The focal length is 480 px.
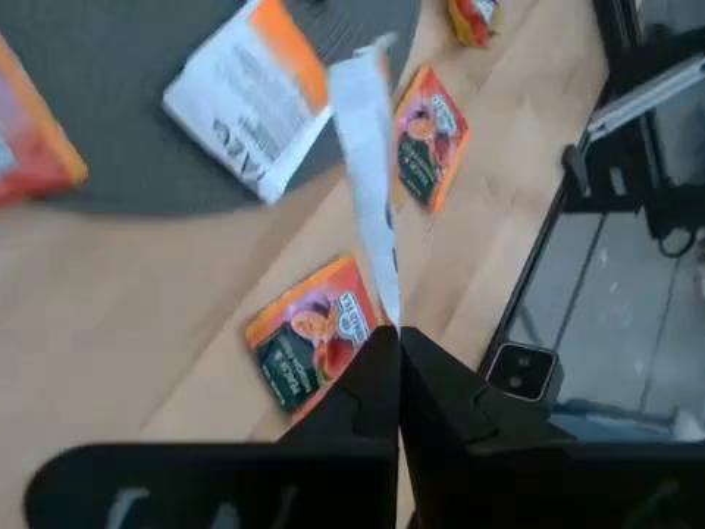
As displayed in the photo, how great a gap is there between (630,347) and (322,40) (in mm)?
3686

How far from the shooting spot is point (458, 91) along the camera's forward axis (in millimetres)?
339

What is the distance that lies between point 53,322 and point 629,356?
3787mm

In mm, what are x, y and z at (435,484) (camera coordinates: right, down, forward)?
(13, 33, 71)

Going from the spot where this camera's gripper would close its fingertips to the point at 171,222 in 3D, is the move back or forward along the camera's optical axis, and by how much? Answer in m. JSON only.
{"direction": "forward", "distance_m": 0.083}

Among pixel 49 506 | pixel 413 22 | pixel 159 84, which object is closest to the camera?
pixel 49 506

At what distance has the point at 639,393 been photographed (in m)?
3.490

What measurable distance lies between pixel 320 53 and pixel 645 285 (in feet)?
12.888

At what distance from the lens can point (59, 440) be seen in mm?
165

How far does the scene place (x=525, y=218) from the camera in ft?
1.360

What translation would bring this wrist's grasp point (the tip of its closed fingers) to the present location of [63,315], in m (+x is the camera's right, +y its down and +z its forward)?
(-0.112, -0.002, 0.057)

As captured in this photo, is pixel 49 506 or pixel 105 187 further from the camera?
pixel 105 187

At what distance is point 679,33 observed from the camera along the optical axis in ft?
1.682

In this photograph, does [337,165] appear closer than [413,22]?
Yes

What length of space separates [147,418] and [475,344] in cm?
24.6

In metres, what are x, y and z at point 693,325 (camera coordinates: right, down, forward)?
(3.322, 0.593, 4.556)

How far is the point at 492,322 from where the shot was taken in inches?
14.90

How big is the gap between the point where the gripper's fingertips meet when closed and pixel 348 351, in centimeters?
15.2

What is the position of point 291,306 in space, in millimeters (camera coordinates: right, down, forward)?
(-30, 21, 233)

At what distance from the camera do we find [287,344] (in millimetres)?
232

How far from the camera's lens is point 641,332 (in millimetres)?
3468

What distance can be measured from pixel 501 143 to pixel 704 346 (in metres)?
5.726

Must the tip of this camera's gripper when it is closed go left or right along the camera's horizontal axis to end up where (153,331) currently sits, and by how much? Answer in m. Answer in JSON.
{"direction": "left", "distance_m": 0.090}

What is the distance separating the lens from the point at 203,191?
20.1cm

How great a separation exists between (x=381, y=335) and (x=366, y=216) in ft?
0.083

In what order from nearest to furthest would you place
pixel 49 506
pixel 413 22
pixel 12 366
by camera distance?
pixel 49 506 → pixel 12 366 → pixel 413 22
